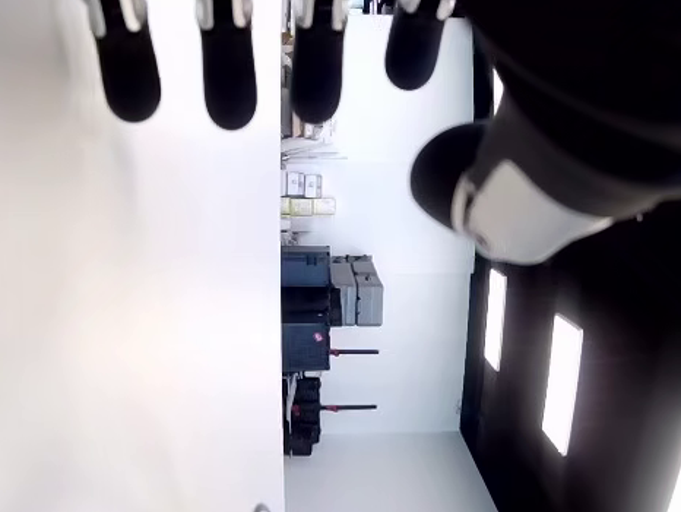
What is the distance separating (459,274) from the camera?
14.053ft

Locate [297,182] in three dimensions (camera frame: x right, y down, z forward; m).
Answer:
(-0.302, -0.517, 4.294)

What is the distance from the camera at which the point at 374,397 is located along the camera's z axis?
4.510m

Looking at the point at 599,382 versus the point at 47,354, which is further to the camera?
the point at 599,382

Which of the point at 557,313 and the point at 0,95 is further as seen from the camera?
the point at 557,313

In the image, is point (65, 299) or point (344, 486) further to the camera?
point (344, 486)

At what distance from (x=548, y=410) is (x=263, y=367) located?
3.055 m

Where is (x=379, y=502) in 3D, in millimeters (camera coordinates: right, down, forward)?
(255, 1577, 3656)

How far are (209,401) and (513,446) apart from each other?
369.7cm

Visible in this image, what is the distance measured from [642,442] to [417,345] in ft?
7.044

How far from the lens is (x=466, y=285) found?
429.2cm

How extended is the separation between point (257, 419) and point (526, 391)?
3440mm

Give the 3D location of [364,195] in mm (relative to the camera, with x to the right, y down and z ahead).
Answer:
(169, -422, 4284)

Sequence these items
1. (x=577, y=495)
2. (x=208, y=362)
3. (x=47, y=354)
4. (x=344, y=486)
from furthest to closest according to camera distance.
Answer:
(x=344, y=486)
(x=577, y=495)
(x=208, y=362)
(x=47, y=354)

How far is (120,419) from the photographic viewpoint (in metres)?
0.153

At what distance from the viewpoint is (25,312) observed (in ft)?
0.328

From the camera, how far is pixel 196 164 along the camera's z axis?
24.2 cm

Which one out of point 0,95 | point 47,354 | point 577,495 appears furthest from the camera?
point 577,495

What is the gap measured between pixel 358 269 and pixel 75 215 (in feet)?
13.270

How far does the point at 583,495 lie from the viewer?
2778mm

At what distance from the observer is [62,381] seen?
0.116m

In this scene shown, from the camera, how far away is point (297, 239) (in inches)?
171.30

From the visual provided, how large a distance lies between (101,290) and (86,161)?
0.105 feet
